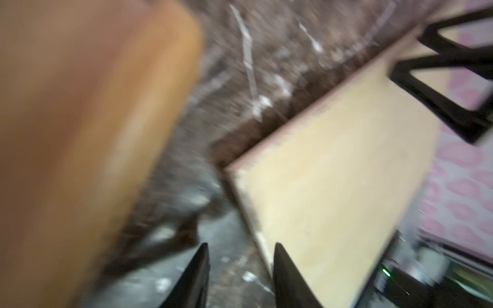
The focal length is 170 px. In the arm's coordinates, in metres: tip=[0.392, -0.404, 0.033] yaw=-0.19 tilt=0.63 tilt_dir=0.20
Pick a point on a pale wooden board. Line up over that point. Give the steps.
Pale wooden board: pixel (327, 182)
Spot straight below the gripper: (224, 231)
Error right in the image ~ 0.103 m
Error up in the image ~ 0.010 m
Image right, in the arm's axes = (cos(yaw), sin(yaw)) = (cos(-0.19), sin(-0.19)) = (0.982, -0.189)
Image up, in the arm's axes = (-sin(yaw), cos(yaw)) = (0.189, 0.982)
Move = error right * image right + error up * image up = 0.103 * (0.982, -0.189) + 0.010 * (0.189, 0.982) = (0.103, -0.010) m
Target = tip + move = (0.392, -0.404) + (0.103, -0.010) = (0.495, -0.414) m
Length of the move = sqrt(0.103**2 + (-0.010)**2) = 0.103 m
Lined up to begin with (within 0.02 m)? 0.103 >= 0.02, so no
